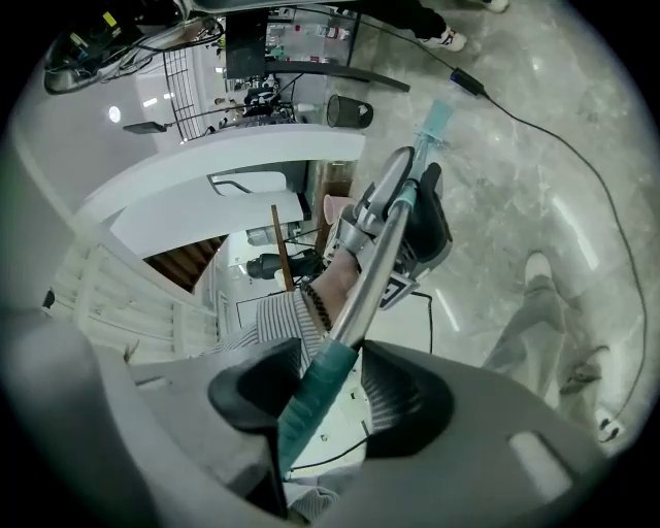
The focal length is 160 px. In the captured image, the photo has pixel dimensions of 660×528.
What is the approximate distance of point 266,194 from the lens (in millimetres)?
1769

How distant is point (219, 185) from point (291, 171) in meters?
0.80

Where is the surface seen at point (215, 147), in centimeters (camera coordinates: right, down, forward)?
(-73.3, -72.4, 71.3)

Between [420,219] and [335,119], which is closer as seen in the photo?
[420,219]

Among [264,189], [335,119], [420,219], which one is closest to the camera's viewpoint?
[420,219]

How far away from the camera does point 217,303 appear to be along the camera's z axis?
3470 millimetres

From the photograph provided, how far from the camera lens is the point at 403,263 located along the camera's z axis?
0.19 m

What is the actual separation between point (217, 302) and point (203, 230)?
2795mm

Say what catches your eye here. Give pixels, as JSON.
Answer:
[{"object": "teal end sleeve", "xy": [308, 407]}]

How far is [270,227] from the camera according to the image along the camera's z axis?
297.6 centimetres

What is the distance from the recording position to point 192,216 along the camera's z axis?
1501mm

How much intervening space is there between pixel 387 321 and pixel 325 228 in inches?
45.91

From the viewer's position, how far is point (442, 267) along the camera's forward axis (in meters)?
0.70

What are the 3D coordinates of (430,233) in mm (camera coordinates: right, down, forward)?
(120, -35, 167)

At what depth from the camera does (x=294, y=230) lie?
2.70m

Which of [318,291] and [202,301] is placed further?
[202,301]

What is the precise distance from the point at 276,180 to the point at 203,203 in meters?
0.98

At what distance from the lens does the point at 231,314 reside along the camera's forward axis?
148.28 inches
